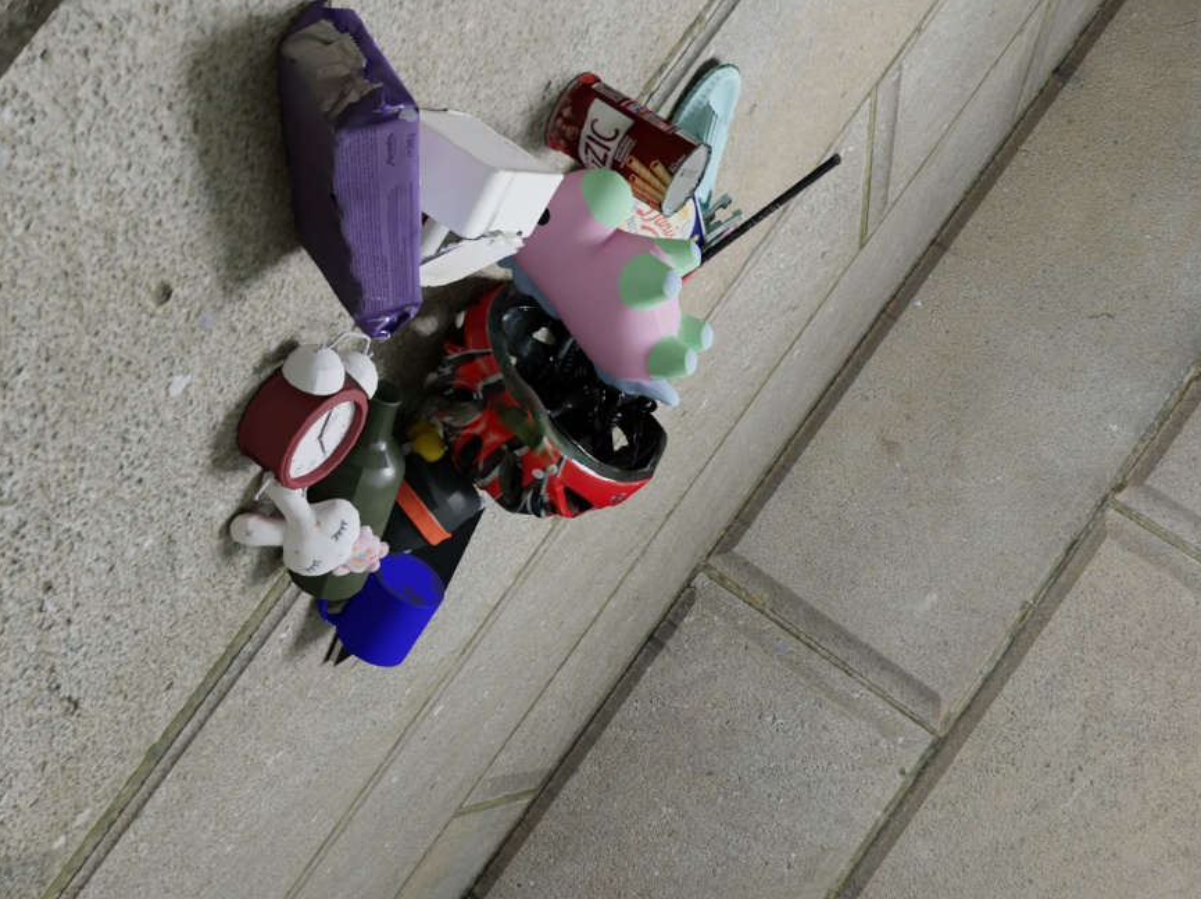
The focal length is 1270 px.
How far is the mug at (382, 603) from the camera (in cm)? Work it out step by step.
Opposite edges: (340, 648), (440, 576)
Actual span ≈ 12.0 cm
Apparent span = √((440 - 340)² + (648 - 576)²) = 123 px
Distance = focal length · actual span / apparent span = 1270 · 12.0 / 123 = 123.9 cm
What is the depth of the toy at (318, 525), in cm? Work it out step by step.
Opposite edges: (231, 519), (379, 565)
Actual span ≈ 12.3 cm
Apparent span = √((379 - 231)² + (565 - 519)²) = 155 px
Distance = focal length · actual span / apparent span = 1270 · 12.3 / 155 = 100.8 cm
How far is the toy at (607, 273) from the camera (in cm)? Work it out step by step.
Opposite edges: (549, 198), (710, 346)
Actual span ≈ 17.7 cm
Apparent span = √((710 - 549)² + (346 - 198)²) = 219 px
Distance = focal length · actual span / apparent span = 1270 · 17.7 / 219 = 102.6 cm
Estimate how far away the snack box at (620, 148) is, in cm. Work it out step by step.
Opposite edges: (557, 101), (698, 185)
Actual span ≈ 13.6 cm
Apparent span = √((698 - 557)² + (185 - 101)²) = 164 px
Distance = focal length · actual span / apparent span = 1270 · 13.6 / 164 = 105.3 cm
